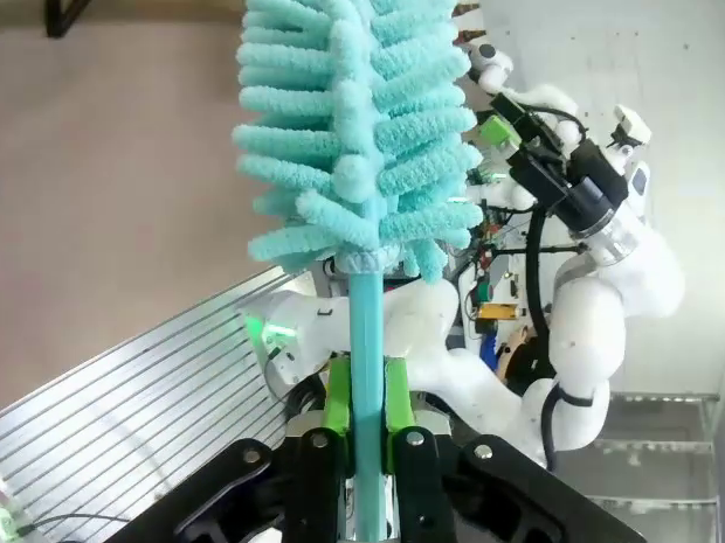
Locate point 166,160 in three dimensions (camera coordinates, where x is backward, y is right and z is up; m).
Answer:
(-0.567, -0.288, 0.164)

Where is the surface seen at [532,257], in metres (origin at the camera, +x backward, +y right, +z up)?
(-0.523, 0.221, 0.019)

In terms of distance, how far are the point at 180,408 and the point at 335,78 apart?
0.79 meters

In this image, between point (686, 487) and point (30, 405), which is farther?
point (686, 487)

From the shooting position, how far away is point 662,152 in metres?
2.49

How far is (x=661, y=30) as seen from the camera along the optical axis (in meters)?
2.11

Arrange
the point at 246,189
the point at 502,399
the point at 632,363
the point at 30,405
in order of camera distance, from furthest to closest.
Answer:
the point at 632,363 > the point at 502,399 > the point at 246,189 > the point at 30,405

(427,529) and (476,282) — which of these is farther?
(476,282)

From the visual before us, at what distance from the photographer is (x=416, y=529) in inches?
2.92

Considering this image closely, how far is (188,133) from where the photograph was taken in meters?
0.60

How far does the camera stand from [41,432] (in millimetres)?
495

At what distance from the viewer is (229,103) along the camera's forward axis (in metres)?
0.66

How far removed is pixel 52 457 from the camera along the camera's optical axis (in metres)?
0.50

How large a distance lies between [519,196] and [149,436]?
158.1 cm

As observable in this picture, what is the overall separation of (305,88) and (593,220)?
0.41 m

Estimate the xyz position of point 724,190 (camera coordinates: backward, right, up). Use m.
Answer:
(-2.263, 2.658, 0.604)

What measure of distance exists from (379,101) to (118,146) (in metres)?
0.54

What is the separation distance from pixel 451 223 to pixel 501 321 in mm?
2098

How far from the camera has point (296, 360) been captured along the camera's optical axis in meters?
0.92

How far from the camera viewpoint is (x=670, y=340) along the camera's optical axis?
2.96m

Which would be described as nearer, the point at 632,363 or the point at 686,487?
the point at 686,487

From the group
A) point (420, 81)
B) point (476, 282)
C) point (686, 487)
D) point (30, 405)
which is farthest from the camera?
point (686, 487)

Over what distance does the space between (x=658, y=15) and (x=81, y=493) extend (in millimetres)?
3705
